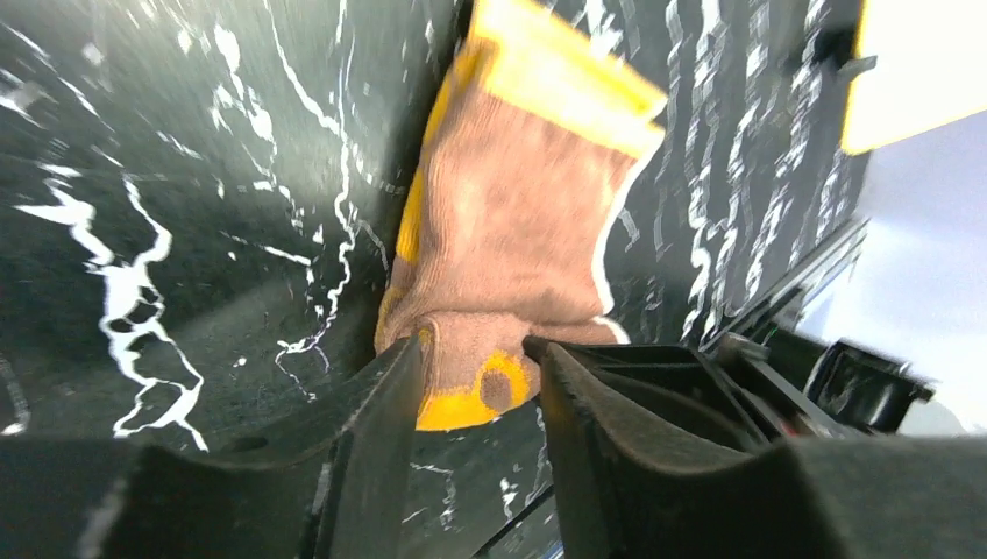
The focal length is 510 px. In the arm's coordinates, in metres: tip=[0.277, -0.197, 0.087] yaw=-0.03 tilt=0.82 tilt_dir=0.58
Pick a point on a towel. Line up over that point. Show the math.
Towel: pixel (542, 139)
Spot straight below the gripper: (362, 275)
Gap right in the image ≈ 0.079 m
Gap up in the image ≈ 0.046 m
Image right, in the arm's axes = (cos(yaw), sin(yaw)) = (cos(-0.03), sin(-0.03)) = (1.000, -0.030)
Image up, in the arm's axes = (-sin(yaw), cos(yaw)) = (0.030, 1.000)
Move = gap right · image right + gap up · image up = 0.079 · (1.000, -0.030) + 0.046 · (0.030, 1.000) = (0.080, 0.044) m
Target = tip + move = (0.277, -0.197) + (0.080, 0.044) = (0.357, -0.153) m
Distance to move = √(0.080² + 0.044²) = 0.091 m
Lined up before the move (within 0.02 m)? 0.091 ≥ 0.02, so no
